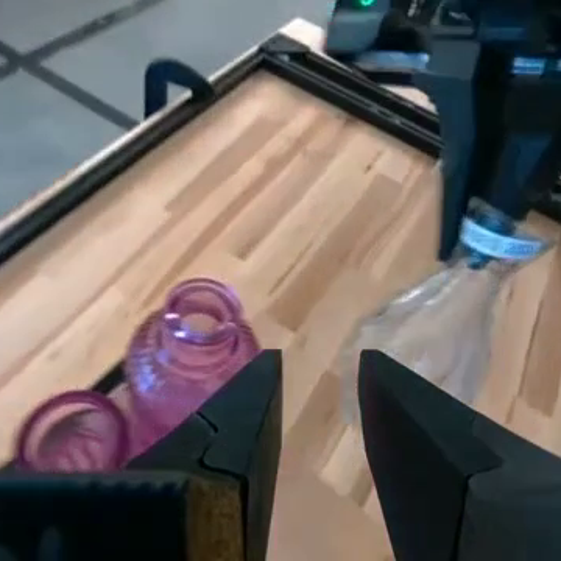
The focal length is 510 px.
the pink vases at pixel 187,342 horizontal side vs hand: Left.
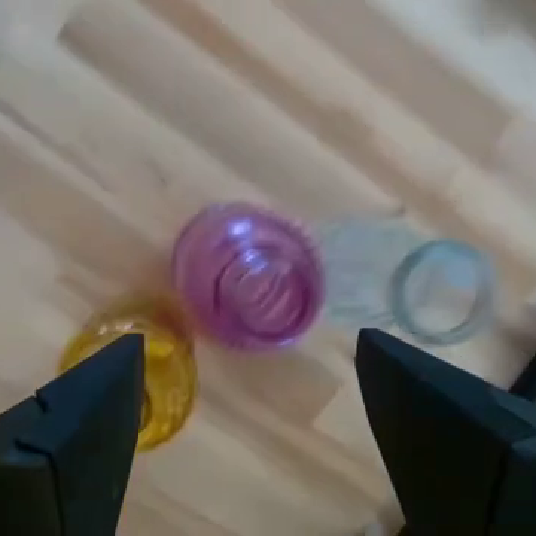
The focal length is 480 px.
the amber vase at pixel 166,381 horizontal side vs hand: Left.
